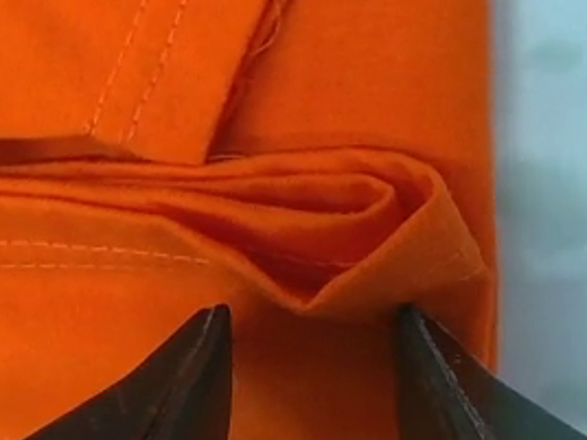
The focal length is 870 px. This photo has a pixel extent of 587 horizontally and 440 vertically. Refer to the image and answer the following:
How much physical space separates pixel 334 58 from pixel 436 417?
97mm

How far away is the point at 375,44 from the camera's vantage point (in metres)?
0.176

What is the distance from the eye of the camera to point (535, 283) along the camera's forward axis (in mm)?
143

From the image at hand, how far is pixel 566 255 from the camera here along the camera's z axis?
14.0 cm

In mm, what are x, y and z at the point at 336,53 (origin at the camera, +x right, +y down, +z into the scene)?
(9, -34, 178)

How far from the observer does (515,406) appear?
0.099 m

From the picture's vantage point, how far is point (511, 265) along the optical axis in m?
0.144

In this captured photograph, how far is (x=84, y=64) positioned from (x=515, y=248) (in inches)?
3.96

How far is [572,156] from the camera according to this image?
5.33 inches

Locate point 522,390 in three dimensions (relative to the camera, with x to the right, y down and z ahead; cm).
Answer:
(4.0, 3.0, 14.9)

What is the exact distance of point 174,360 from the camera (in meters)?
0.119

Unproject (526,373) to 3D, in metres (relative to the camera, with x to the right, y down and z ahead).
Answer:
(0.040, 0.027, 0.148)

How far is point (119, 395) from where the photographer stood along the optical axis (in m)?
0.104

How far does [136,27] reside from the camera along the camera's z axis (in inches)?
7.18

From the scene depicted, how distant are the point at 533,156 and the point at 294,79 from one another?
0.059 meters
